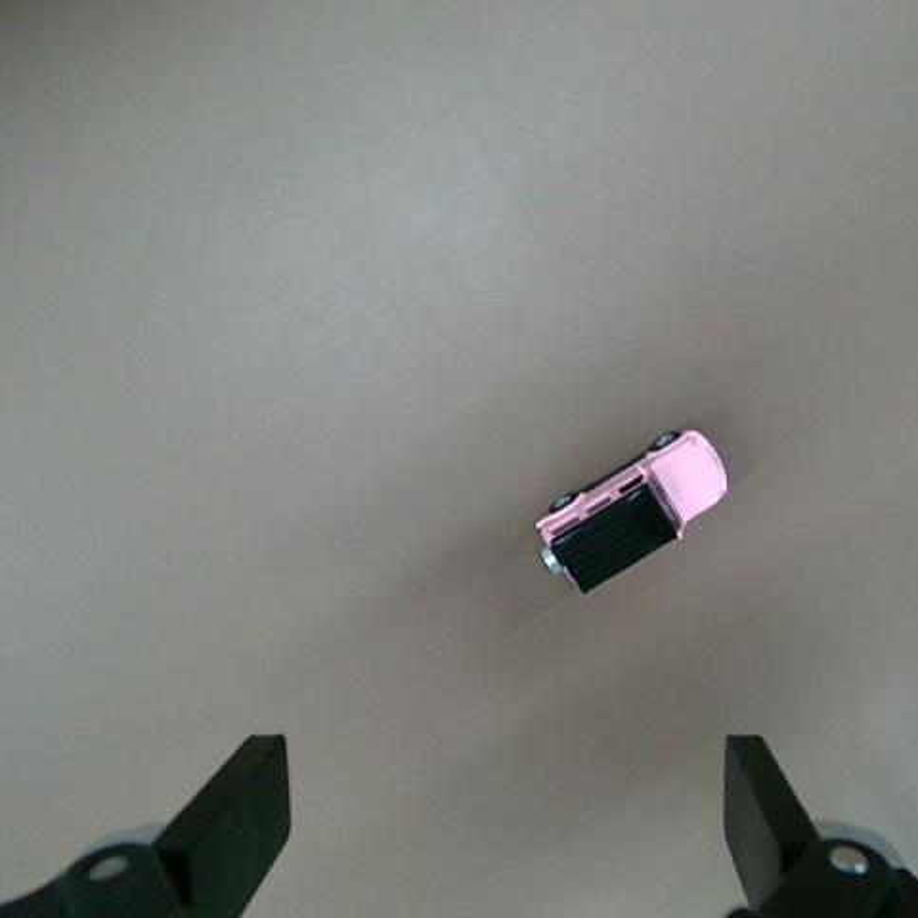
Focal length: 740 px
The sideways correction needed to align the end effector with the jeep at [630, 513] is 5.6 centimeters to the right.
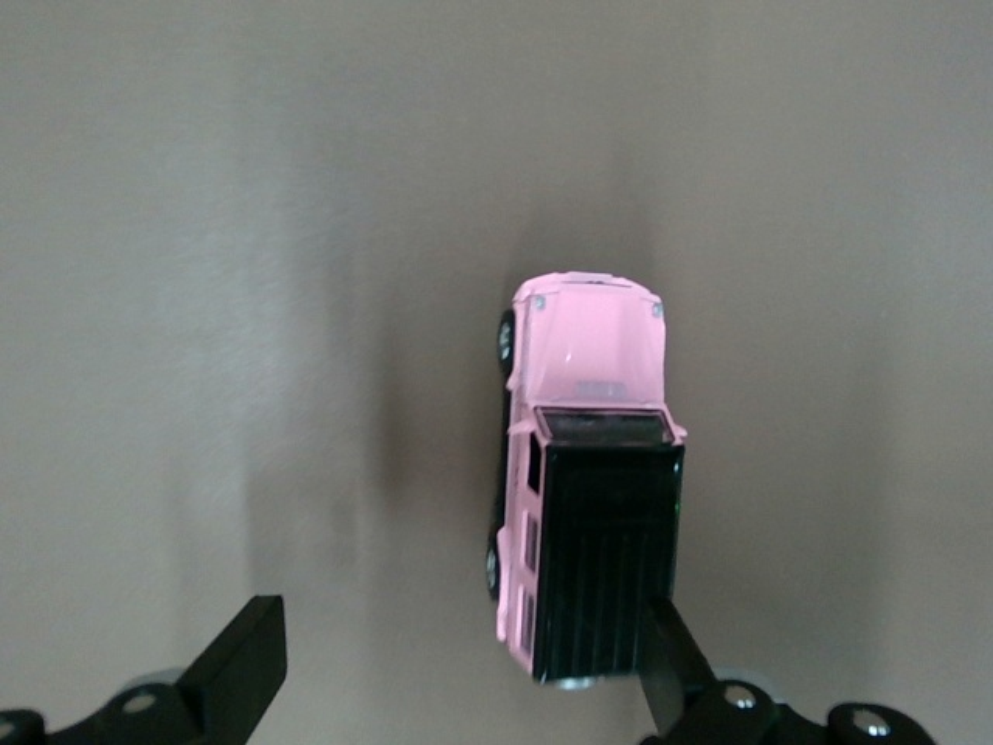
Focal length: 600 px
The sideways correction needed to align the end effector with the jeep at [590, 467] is 3.6 centimeters to the right.
